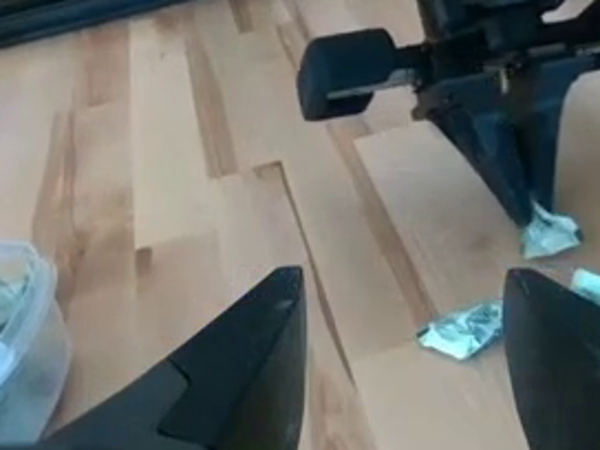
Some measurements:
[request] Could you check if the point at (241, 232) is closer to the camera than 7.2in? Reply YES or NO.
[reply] NO
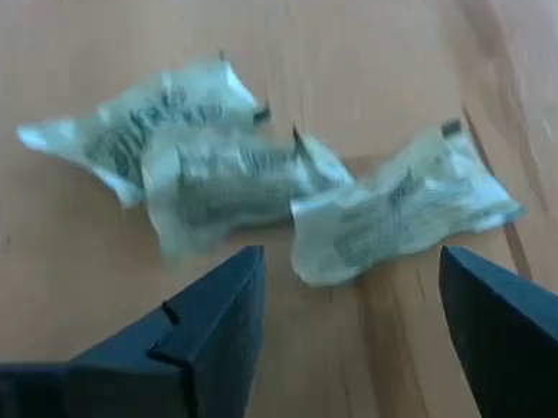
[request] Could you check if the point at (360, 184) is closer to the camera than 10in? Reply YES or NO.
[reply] YES
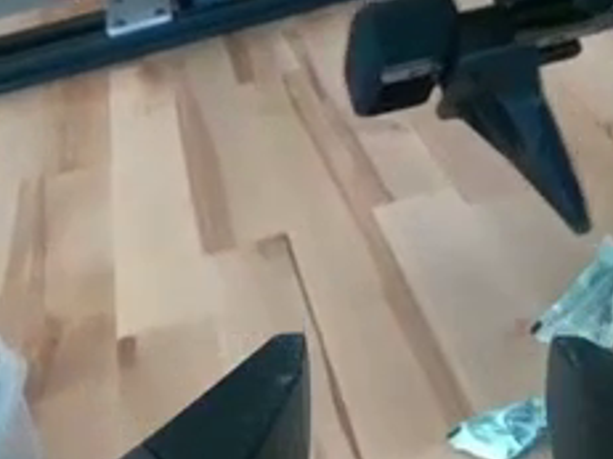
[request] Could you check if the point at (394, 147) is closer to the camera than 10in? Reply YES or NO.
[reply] NO
